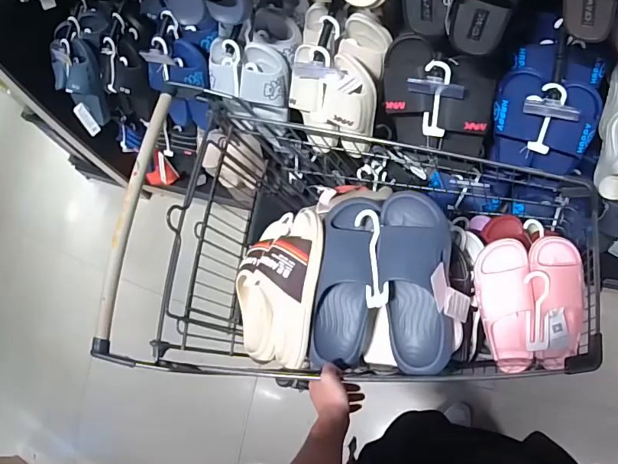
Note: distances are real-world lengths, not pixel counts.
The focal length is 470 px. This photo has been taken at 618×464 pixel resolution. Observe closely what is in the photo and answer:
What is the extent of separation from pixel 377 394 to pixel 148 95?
3.541 feet

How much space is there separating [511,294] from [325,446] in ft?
1.364

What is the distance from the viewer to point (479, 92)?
0.790m

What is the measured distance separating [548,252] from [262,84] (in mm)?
663

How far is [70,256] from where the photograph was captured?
1996 mm

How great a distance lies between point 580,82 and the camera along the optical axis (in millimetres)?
725

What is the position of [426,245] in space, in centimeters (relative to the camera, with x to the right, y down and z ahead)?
(17.3, 2.0, 67.6)

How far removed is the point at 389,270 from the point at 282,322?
0.672 feet

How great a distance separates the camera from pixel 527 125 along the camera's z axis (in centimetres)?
77.1

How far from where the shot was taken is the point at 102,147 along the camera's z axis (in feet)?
5.301

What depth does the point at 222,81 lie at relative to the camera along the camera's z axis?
990mm

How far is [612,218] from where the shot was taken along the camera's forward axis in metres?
0.973

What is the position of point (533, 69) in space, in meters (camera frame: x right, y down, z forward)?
(0.387, -0.294, 0.728)

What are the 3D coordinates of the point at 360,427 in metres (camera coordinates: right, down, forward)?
(0.116, 0.542, 1.224)

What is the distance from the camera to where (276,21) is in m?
0.908

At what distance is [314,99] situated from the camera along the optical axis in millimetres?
901
